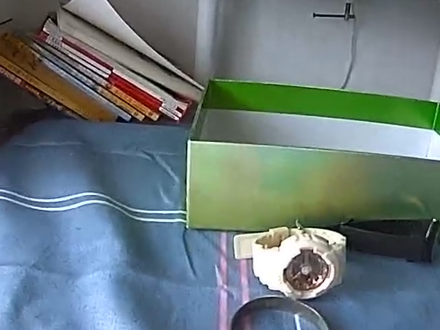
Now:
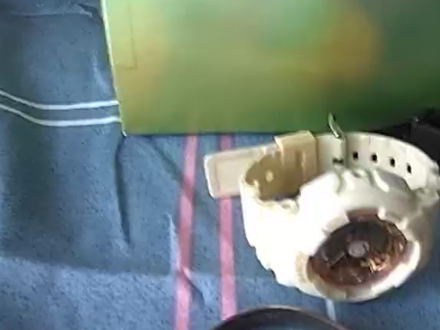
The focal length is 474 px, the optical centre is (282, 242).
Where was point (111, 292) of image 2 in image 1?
[188, 292]
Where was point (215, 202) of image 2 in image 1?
[238, 261]
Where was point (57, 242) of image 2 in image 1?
[158, 270]
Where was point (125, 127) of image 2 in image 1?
[188, 224]
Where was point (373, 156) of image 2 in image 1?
[315, 233]
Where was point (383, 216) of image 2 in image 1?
[315, 251]
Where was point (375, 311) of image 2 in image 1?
[315, 304]
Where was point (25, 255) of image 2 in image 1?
[143, 272]
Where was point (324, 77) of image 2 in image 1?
[294, 202]
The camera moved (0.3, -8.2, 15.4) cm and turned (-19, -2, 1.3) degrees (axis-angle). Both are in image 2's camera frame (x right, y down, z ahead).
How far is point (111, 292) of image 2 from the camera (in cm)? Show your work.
Match in image 1: (188, 292)
Lens distortion: too large to triangulate
Depth by eye: about 14.1 cm
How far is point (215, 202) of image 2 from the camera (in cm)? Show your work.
Match in image 1: (238, 261)
Lens distortion: small
With the camera's turn undone = (238, 261) rotated by (19, 2, -1.3) degrees = (252, 101)
Parallax in y = 101 - 202 = -101 px
Pixels from centre = 101 - 242 = -141 px
Depth = (focal length * move down - pixels from centre * move ahead) / parallax = (474 * (-8.2) - (-141) * 15.4) / (-101) = (-3886.8 - (-2171.4)) / (-101) = -1715.4 / (-101) = 17.0 cm
